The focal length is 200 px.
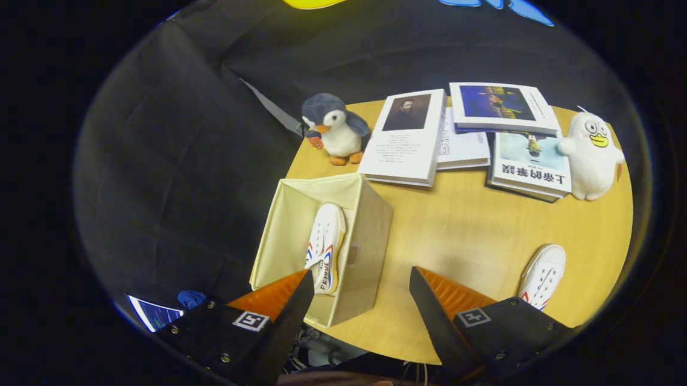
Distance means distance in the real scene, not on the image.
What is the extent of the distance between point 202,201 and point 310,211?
651mm

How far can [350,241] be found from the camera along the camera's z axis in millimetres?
256

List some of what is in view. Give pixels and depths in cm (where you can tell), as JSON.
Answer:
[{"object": "storage box", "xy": [365, 247], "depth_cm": 29.9}, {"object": "penguin toy", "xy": [334, 127], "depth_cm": 43.1}, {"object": "books", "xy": [452, 133], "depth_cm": 36.3}, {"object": "round table", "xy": [470, 235], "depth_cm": 31.8}, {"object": "white plush", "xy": [593, 153]}]

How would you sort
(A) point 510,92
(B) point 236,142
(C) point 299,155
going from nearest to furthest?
(A) point 510,92, (C) point 299,155, (B) point 236,142

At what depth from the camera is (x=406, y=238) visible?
15.15 inches

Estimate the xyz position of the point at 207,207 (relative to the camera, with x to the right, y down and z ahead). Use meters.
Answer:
(-0.651, 0.076, 0.779)

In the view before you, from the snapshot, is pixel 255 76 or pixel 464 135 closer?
pixel 464 135

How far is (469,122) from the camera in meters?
0.309

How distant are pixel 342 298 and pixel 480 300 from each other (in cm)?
20.6

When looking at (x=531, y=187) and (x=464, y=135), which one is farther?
(x=464, y=135)

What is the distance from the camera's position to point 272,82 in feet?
2.436

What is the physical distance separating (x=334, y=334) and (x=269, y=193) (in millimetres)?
877

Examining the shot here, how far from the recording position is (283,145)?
1.065m

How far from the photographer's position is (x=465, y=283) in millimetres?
280

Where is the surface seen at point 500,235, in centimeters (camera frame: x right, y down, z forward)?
(29.6, 9.3, 28.3)

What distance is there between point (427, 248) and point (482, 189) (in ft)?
0.604

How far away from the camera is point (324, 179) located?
0.336 metres

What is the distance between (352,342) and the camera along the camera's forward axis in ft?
1.070
